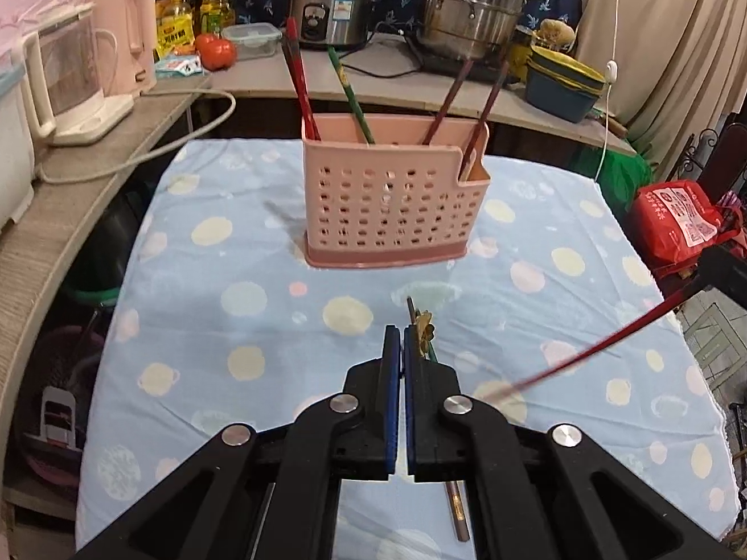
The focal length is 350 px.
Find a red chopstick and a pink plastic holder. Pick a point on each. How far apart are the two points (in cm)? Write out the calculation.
Red chopstick: at (437, 122), depth ≈ 32.9 cm
Pink plastic holder: at (390, 201), depth ≈ 31.9 cm
Gap across the image ≈ 9.3 cm
Depth gap = 32.9 − 31.9 = 1.0 cm
Straight-line distance = √(gap across the image² + depth gap²) = √(9.3² + 1.0²) = 9.4 cm
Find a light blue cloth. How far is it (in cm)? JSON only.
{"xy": [225, 330], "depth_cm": 28.8}
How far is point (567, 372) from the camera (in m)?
0.310
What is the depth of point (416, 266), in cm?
38.4
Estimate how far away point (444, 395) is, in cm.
8.4
